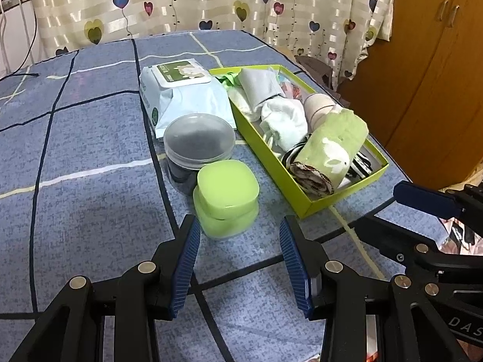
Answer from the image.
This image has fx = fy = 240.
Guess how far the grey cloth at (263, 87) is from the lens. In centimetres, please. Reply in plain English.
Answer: The estimated depth of the grey cloth at (263, 87) from the camera is 31 cm.
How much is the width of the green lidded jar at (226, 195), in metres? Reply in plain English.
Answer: The width of the green lidded jar at (226, 195) is 0.06 m.
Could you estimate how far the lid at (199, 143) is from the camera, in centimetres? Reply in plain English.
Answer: Seen from the camera, the lid at (199, 143) lies at a depth of 22 cm.
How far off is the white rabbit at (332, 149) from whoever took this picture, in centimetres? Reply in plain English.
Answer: The white rabbit at (332, 149) sits 24 cm from the camera.
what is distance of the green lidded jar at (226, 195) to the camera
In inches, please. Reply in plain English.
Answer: From the lens, the green lidded jar at (226, 195) is about 7 in away.
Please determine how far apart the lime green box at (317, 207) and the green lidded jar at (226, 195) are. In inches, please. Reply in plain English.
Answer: Measured point to point, the lime green box at (317, 207) and the green lidded jar at (226, 195) are 4 in apart.
